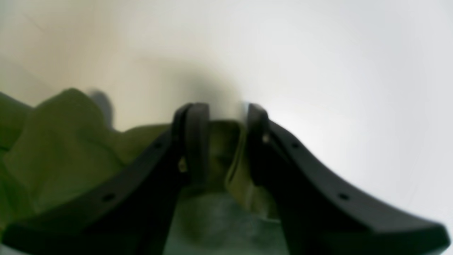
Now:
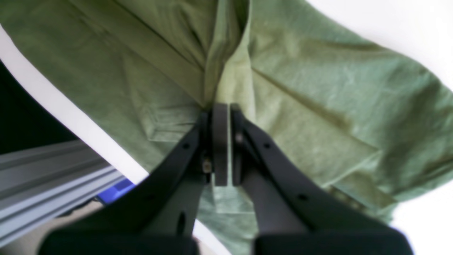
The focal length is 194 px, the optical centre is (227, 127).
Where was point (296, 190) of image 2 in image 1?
on the gripper
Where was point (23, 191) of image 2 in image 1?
out of view
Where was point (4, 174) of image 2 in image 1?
out of view
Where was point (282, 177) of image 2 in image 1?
on the gripper
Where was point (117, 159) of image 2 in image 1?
out of view
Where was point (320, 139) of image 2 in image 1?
out of view
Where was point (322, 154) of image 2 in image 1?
out of view
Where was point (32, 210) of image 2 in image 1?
out of view
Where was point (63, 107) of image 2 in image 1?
out of view
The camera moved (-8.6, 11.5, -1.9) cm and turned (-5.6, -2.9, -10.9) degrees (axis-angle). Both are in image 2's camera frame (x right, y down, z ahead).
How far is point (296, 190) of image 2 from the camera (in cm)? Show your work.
Match in image 1: it moves with the camera, so can't triangulate
Depth ≈ 6.1 cm
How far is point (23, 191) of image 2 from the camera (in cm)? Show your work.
Match in image 1: out of view, so can't triangulate
Depth ≈ 16.3 cm
